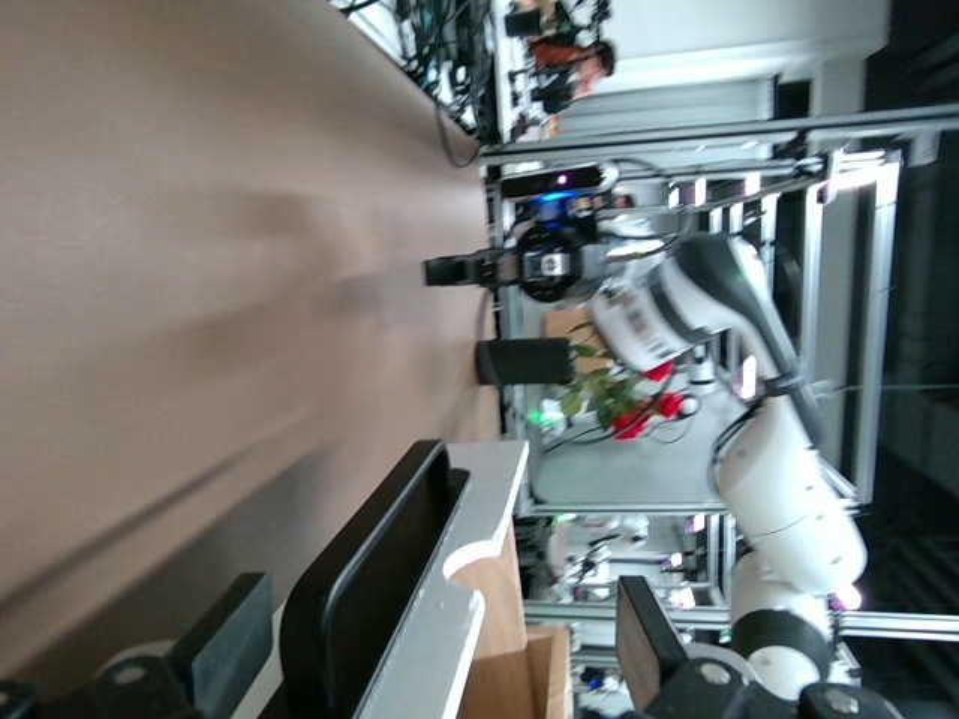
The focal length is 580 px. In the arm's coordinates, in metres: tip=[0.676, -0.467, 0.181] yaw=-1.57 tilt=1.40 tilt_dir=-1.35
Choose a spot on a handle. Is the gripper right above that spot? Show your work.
Handle: pixel (369, 583)
Going straight down, the gripper lands: left of the picture
Offset right in the picture: about 0.049 m
Offset up in the picture: about -0.011 m
Picture right, in the arm's axes = (cos(yaw), sin(yaw)) = (cos(-1.57), sin(-1.57)) = (0.001, -1.000)
Picture up, in the arm's axes = (-sin(yaw), cos(yaw)) = (1.000, 0.001)
Move = offset right * picture right + offset up * picture up = 0.049 * (0.001, -1.000) + (-0.011) * (1.000, 0.001) = (-0.011, -0.049) m
New position = tip + move = (0.676, -0.467) + (-0.011, -0.049) = (0.665, -0.516) m
Distance to move = sqrt((-0.011)^2 + (-0.049)^2) = 0.050 m
Lined up (within 0.02 m)? 0.050 >= 0.02, so no
